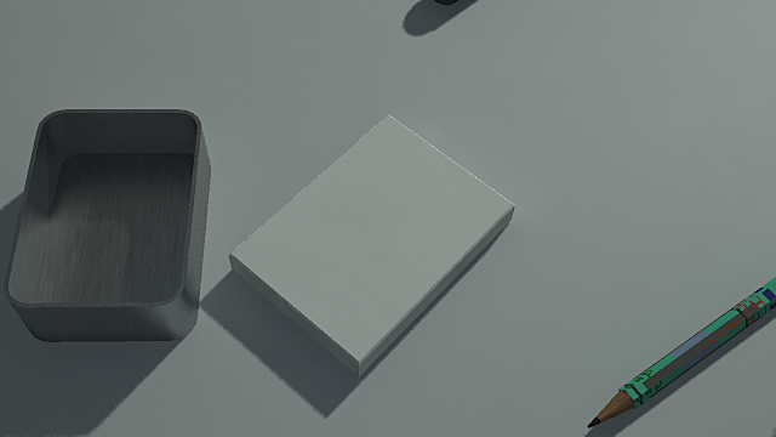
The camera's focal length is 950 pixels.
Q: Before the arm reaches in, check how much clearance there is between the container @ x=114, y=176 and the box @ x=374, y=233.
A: 1.2 cm
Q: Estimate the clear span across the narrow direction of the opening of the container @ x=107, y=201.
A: 6.1 cm
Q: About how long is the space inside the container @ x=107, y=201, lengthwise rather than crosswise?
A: 8.4 cm
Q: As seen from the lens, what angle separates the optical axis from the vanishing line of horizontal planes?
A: 58°
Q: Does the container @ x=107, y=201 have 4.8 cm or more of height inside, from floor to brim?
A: no
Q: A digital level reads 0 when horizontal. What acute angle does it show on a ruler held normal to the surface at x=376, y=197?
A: 90°
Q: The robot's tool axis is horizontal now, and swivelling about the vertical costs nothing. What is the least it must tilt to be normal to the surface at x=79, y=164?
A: 90°
